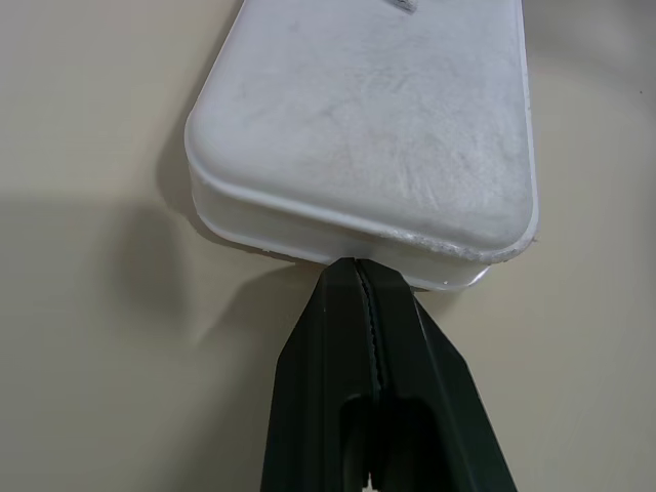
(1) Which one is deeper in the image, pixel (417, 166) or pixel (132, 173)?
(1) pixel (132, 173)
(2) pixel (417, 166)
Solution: 1
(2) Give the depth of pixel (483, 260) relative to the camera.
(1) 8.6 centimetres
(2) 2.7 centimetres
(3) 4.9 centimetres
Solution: 1
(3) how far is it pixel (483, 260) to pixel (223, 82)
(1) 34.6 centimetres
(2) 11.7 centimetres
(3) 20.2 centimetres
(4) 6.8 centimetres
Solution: 4
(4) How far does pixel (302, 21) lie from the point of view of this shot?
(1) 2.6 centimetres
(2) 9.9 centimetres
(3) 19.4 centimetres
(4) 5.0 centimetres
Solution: 2
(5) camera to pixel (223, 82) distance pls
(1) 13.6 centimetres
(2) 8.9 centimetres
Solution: 2
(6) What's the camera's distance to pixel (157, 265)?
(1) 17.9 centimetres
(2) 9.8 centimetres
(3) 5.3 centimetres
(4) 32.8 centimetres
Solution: 2
